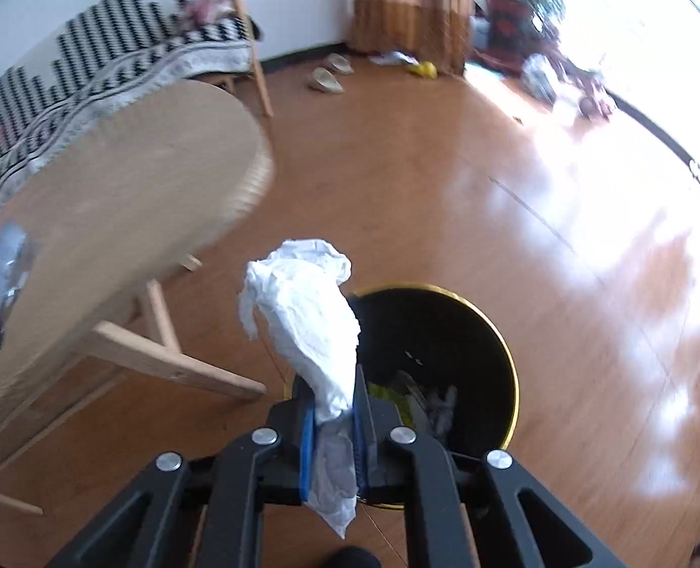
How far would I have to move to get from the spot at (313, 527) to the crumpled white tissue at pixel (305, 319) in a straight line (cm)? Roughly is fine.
49 centimeters
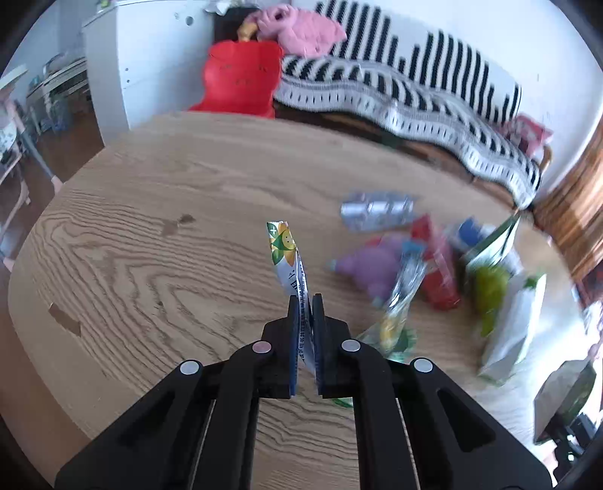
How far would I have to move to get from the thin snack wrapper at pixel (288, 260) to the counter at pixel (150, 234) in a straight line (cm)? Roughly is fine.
18 centimeters
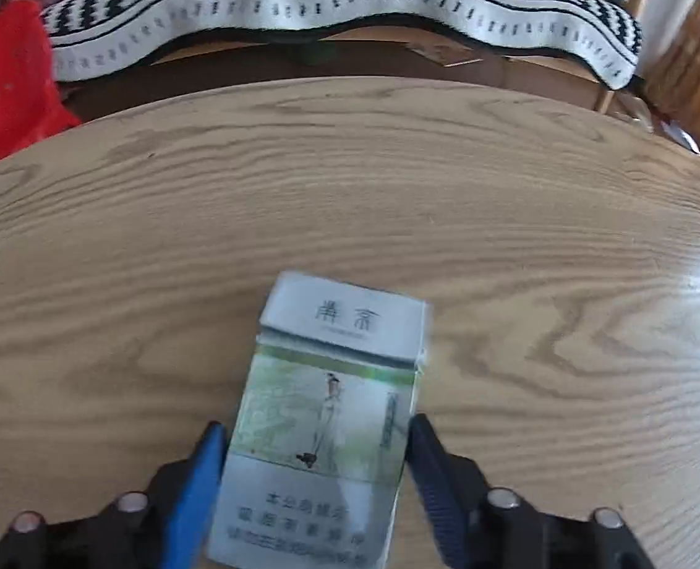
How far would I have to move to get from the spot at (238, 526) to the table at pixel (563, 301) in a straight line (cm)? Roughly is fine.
16 centimeters
